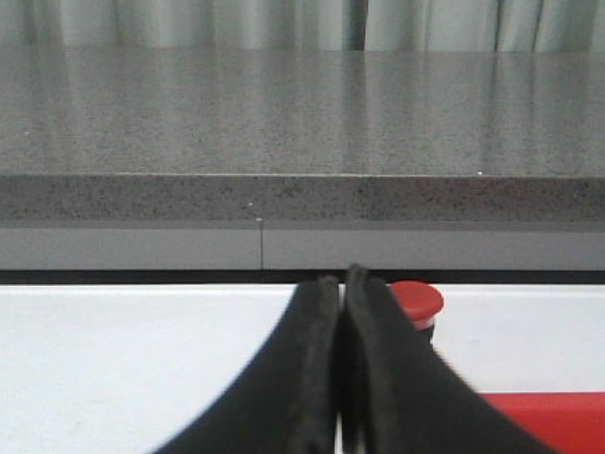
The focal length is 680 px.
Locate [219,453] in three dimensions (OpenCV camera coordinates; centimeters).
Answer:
(-0.8, 2.2, 7.1)

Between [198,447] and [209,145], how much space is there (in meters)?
0.558

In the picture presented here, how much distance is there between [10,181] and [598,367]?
45.6 centimetres

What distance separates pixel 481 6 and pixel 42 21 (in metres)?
0.728

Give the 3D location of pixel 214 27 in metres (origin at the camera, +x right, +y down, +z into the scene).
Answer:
(-0.148, -0.336, 1.145)

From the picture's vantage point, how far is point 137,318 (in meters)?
0.537

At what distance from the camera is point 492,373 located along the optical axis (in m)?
0.467

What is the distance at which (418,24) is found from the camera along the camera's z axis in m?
1.122

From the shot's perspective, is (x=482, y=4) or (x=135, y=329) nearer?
(x=135, y=329)

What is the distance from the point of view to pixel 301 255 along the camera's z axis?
0.583 m

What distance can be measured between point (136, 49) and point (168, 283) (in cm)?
63.5

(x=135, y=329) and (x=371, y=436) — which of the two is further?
(x=135, y=329)

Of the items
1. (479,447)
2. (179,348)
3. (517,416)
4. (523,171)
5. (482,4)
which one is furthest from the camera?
(482,4)

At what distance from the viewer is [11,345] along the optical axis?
1.671 ft

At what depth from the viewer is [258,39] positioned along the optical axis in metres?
1.126

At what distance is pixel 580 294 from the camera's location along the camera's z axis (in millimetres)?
558

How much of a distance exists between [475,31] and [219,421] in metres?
1.102

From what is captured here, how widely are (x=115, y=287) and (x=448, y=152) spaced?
0.305 metres

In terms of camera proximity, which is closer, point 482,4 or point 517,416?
point 517,416

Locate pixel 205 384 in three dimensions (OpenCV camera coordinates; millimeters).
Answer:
(-63, 101, 463)

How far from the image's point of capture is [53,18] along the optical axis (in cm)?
114.9

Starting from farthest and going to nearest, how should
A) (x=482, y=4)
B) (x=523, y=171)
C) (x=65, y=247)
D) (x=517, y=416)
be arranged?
(x=482, y=4) → (x=65, y=247) → (x=523, y=171) → (x=517, y=416)

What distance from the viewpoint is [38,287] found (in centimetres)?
58.5
